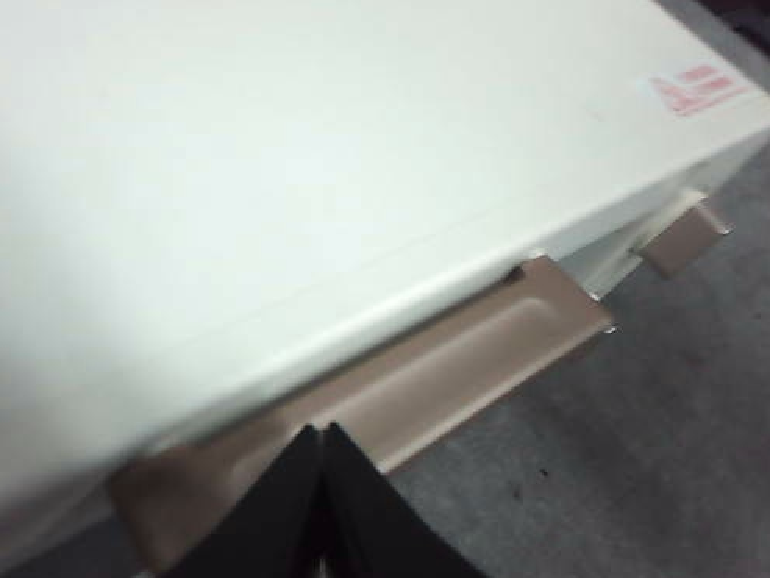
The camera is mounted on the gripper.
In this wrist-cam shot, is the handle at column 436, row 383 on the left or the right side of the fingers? right
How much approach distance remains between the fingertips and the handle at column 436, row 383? 4.6 centimeters
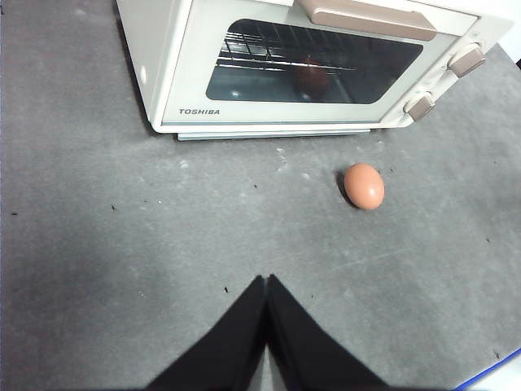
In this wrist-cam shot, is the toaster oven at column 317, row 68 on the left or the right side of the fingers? right
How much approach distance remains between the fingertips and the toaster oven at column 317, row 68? 28.5 centimeters
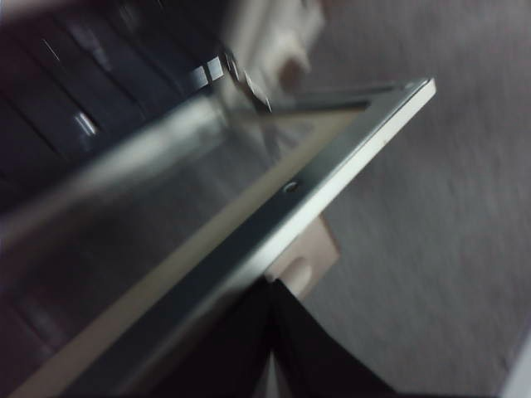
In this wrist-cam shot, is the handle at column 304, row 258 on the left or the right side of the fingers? right
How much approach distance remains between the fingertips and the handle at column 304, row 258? 1.3 centimeters
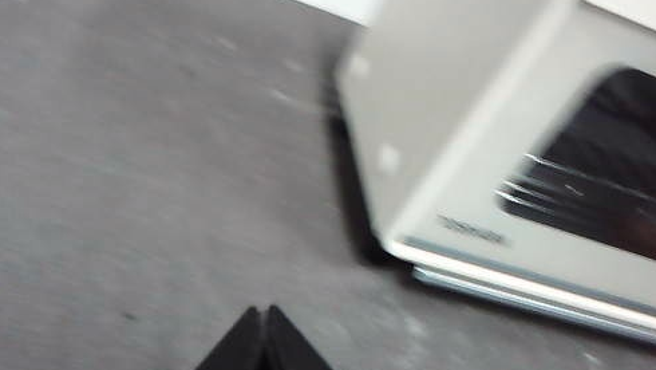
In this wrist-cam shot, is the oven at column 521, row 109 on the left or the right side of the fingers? right
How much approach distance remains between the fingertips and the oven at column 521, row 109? 16.6 centimeters
